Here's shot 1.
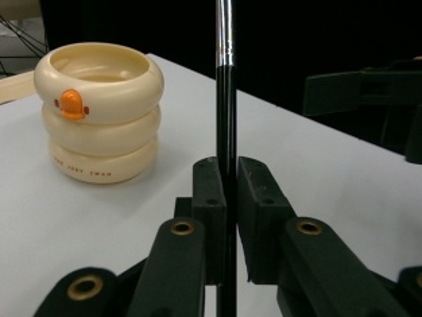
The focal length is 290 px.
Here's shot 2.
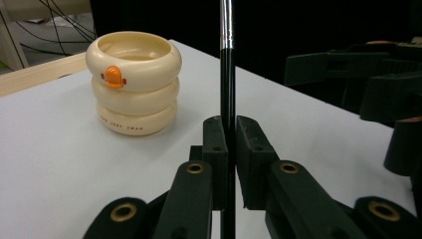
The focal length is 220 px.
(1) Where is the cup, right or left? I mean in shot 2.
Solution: Left
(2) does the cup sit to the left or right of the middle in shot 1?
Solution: Left
